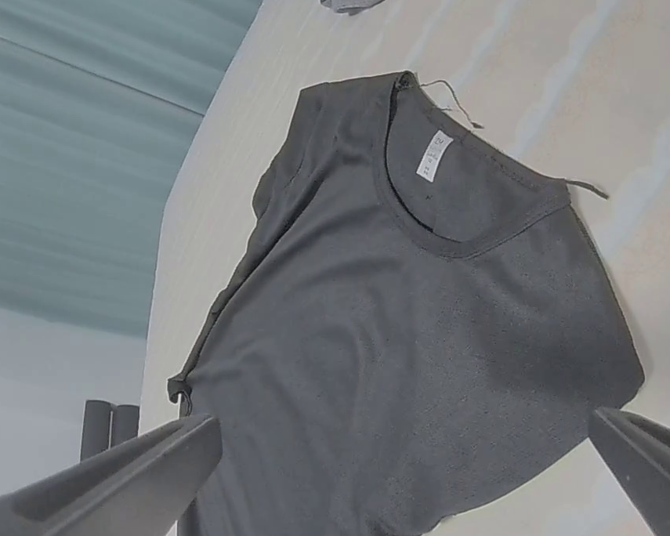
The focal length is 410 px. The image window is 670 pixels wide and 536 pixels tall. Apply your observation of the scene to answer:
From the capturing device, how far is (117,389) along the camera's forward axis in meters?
2.352

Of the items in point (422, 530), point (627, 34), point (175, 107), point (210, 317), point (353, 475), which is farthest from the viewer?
point (175, 107)

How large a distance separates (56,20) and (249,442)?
171.9 centimetres

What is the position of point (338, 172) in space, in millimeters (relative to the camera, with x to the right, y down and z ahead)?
(3, -85, 354)

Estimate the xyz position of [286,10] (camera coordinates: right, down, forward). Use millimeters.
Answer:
(-118, -540, 765)

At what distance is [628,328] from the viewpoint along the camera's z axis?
0.428 ft

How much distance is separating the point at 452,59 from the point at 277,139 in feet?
1.102

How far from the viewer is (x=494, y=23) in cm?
22.6

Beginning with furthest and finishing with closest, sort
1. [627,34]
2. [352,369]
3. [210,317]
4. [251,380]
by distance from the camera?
[210,317], [251,380], [352,369], [627,34]

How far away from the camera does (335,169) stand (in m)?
0.360

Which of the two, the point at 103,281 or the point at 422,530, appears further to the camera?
the point at 103,281

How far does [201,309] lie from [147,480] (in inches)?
24.10

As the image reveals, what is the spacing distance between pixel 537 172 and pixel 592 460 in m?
0.134

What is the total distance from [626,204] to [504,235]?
63 millimetres

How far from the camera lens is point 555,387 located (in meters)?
0.147

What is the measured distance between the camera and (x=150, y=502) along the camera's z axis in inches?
2.89

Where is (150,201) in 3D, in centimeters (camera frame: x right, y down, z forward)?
(-92.3, -30.9, 193.6)

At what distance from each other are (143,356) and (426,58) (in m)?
2.749

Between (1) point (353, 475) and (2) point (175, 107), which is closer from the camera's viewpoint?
(1) point (353, 475)

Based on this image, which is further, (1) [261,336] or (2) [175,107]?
(2) [175,107]

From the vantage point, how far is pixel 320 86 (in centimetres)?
40.6

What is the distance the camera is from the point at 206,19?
1.394 meters

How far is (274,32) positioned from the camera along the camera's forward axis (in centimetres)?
79.3
